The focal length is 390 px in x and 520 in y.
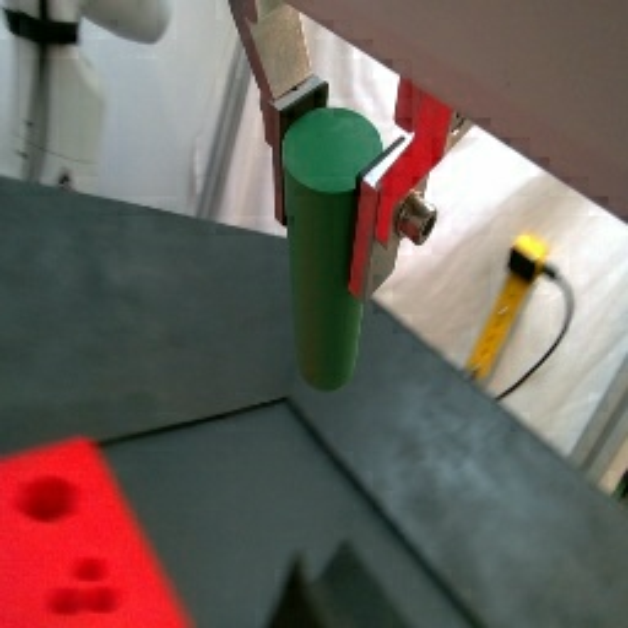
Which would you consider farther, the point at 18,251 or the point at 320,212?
the point at 18,251

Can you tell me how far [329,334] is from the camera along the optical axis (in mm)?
159

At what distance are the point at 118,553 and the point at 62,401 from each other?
0.523 feet

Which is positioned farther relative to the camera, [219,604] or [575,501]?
[575,501]

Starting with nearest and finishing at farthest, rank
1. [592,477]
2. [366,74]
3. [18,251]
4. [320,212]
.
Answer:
[320,212], [18,251], [592,477], [366,74]

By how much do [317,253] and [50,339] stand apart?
0.353 m

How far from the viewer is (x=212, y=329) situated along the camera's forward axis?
521mm

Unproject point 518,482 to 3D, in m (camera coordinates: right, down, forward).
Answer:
(0.277, 0.162, 0.496)

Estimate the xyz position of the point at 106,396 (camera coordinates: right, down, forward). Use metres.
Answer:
(-0.213, 0.063, 0.406)

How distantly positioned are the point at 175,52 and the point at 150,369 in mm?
721

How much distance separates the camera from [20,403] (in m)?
0.348

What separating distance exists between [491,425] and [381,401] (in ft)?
0.508

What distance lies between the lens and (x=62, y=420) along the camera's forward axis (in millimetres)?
372

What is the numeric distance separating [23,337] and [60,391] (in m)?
0.050

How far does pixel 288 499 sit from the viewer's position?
1.526 ft

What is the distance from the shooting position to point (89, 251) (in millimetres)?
413

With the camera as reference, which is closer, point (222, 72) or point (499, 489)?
point (499, 489)

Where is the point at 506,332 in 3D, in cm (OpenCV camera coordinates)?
(31.4, 1.8, 59.9)

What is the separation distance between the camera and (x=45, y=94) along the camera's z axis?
0.495 metres

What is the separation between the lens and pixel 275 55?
12.1 centimetres

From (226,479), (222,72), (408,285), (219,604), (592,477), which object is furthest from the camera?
(222,72)

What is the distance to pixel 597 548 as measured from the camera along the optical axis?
45.0cm

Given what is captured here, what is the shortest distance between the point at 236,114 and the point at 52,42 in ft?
1.802
